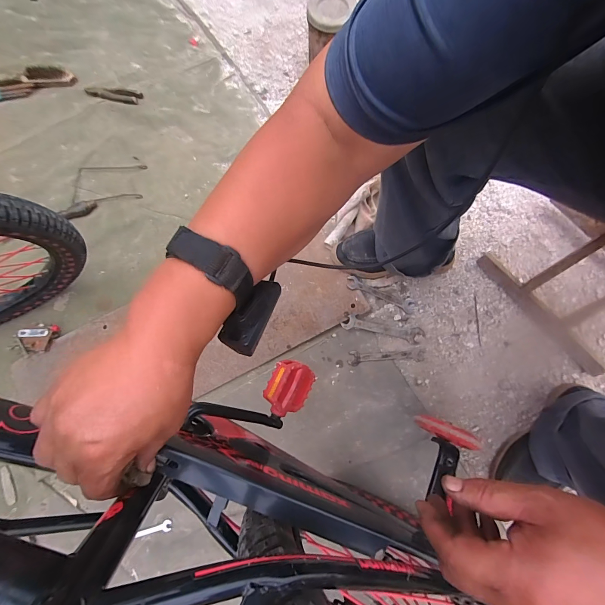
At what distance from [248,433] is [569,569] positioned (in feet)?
1.07

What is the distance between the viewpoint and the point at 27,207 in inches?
17.09

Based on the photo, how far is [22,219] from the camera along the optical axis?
1.388 feet

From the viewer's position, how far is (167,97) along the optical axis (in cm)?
90.6

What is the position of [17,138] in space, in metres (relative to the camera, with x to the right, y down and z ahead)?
(-0.783, -0.448, 0.868)

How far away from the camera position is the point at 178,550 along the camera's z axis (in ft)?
1.80

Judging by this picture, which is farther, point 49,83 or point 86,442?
point 49,83

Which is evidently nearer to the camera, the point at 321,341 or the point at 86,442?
the point at 86,442

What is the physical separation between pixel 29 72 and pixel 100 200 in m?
0.47

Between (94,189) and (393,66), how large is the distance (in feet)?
2.85

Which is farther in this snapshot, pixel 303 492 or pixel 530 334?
pixel 530 334

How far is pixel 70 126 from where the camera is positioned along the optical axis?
34.28 inches

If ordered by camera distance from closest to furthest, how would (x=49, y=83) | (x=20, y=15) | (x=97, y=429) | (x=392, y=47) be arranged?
(x=392, y=47), (x=97, y=429), (x=49, y=83), (x=20, y=15)

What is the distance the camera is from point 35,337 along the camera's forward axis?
0.65 meters

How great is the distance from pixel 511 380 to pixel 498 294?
0.18 metres

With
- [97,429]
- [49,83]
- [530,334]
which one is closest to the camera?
[97,429]

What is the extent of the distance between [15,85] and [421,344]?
129.4cm

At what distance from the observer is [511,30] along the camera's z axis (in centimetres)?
15.1

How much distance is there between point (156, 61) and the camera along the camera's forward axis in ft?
3.10

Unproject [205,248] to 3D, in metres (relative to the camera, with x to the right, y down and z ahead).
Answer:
(-0.067, -0.036, 0.216)

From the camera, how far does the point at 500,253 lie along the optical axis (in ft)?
2.39

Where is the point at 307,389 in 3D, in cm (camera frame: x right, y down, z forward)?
(0.7, 13.0, 46.1)

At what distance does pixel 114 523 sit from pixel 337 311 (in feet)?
1.72
